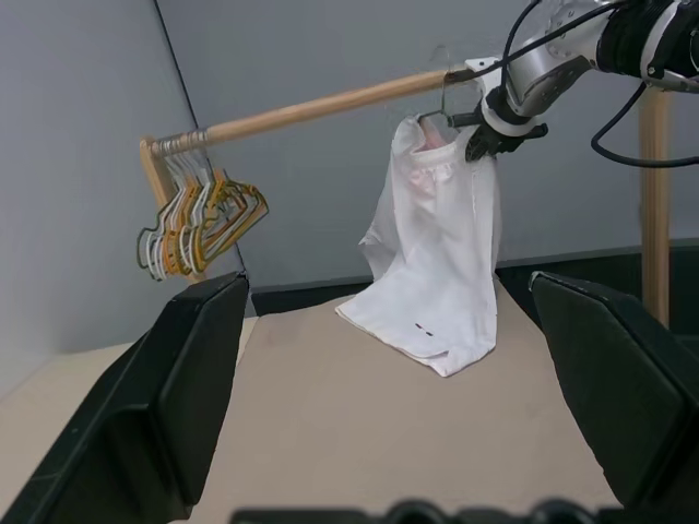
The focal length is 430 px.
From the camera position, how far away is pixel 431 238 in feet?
2.09

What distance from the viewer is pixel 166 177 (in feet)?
2.25

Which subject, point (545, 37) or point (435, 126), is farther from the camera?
point (435, 126)

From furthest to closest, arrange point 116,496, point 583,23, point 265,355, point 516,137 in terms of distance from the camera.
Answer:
point 265,355, point 516,137, point 583,23, point 116,496

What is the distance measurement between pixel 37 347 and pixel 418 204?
67.4 centimetres

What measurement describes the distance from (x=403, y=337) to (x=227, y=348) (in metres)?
0.49

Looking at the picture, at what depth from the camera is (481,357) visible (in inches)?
18.71

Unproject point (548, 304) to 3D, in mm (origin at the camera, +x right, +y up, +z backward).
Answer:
(44, -9, -94)

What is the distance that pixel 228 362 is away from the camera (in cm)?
8.8

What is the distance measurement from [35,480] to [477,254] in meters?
0.57

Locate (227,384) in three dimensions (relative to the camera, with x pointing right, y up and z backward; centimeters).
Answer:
(-2.4, -2.4, -8.7)

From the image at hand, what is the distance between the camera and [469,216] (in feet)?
1.93

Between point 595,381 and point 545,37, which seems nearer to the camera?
point 595,381

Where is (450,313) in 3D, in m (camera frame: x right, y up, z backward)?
(0.138, -0.066, -0.574)

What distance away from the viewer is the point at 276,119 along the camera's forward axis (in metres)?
0.66

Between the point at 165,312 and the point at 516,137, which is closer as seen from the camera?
the point at 165,312

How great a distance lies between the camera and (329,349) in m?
0.58

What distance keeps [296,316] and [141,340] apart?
63.9 centimetres

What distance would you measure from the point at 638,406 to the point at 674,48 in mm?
365

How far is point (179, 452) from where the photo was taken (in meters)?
0.07

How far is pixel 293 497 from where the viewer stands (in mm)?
351

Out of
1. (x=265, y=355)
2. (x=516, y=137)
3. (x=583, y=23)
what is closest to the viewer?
(x=583, y=23)

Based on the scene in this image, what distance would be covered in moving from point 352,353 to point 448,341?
123 mm
